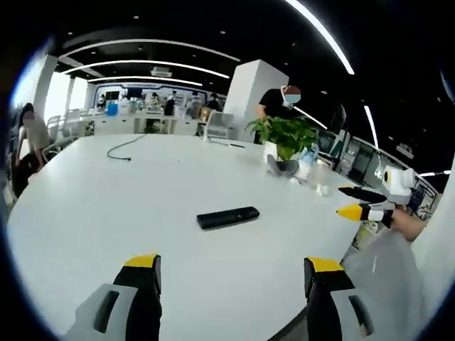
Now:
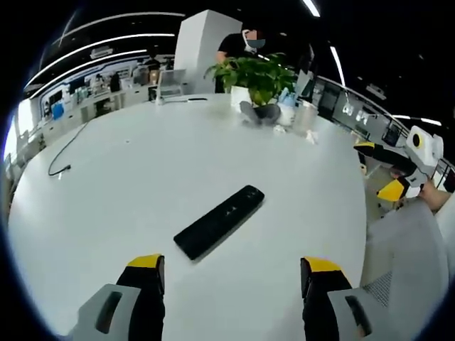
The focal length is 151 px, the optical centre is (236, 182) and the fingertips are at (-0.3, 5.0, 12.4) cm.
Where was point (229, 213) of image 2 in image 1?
[234, 215]
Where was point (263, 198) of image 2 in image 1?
[258, 215]
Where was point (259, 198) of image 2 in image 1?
[256, 215]
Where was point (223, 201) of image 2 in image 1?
[233, 209]
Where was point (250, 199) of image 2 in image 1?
[250, 213]
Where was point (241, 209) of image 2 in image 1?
[242, 217]
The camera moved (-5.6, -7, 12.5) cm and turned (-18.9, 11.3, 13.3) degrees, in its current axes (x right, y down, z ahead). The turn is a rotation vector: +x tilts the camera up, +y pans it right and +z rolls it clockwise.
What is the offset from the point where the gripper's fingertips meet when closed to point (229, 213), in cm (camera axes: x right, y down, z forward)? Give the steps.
Same point in image 1: (234, 215)
Lens distortion: small
Without the rotation = (234, 215) rotated by (18.9, -11.3, -13.3) degrees = (206, 168)
Parallax in y = 168 − 213 = -45 px
Pixels from centre = 168 − 182 = -14 px
Depth = (focal length × move down − pixels from centre × move ahead) ÷ parallax = (151 × (-7) − (-14) × 12.5) ÷ (-45) = (-1057 − (-175)) ÷ (-45) = -882 ÷ (-45) = 19.6 cm
Right of the camera = (x − centre x) × depth ÷ focal length = (229 − 236) × 19.6 ÷ 151 = -0.9 cm
Down from the camera = (y − centre y) × depth ÷ focal length = (213 − 182) × 19.6 ÷ 151 = 4.0 cm
Offset = (right, down, depth) − fingertips = (-0.9, 4.0, 19.6) − (-0.3, 5.0, 12.4) = (-0.6, -1.0, 7.2) cm
If I closed now, would that point be between the fingertips? no
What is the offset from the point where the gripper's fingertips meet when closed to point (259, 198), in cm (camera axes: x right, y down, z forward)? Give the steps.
Same point in image 1: (256, 215)
Lens distortion: small
Without the rotation = (256, 215) rotated by (18.9, -11.3, -13.3) degrees = (227, 163)
Parallax in y = 163 − 198 = -35 px
Pixels from centre = 163 − 182 = -19 px
Depth = (focal length × move down − pixels from centre × move ahead) ÷ parallax = (151 × (-7) − (-19) × 12.5) ÷ (-35) = (-1057 − (-237.5)) ÷ (-35) = -819.5 ÷ (-35) = 23.4 cm
Right of the camera = (x − centre x) × depth ÷ focal length = (259 − 236) × 23.4 ÷ 151 = 3.6 cm
Down from the camera = (y − centre y) × depth ÷ focal length = (198 − 182) × 23.4 ÷ 151 = 2.5 cm
Offset = (right, down, depth) − fingertips = (3.6, 2.5, 23.4) − (-0.3, 5.0, 12.4) = (3.9, -2.5, 11.0) cm
If I closed now, would that point be between the fingertips? no
